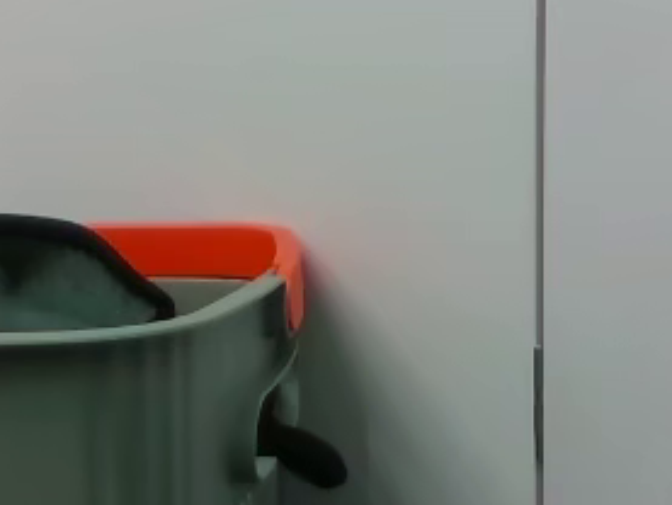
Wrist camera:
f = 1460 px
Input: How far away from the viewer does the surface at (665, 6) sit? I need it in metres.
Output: 0.487 metres.
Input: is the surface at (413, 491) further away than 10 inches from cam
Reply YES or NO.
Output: YES.
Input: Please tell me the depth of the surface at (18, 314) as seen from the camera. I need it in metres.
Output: 0.591 metres.
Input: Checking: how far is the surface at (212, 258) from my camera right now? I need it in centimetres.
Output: 63.5 centimetres.
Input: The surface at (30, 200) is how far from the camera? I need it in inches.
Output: 29.3 inches.
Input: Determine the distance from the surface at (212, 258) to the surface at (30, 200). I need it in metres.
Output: 0.152 metres.
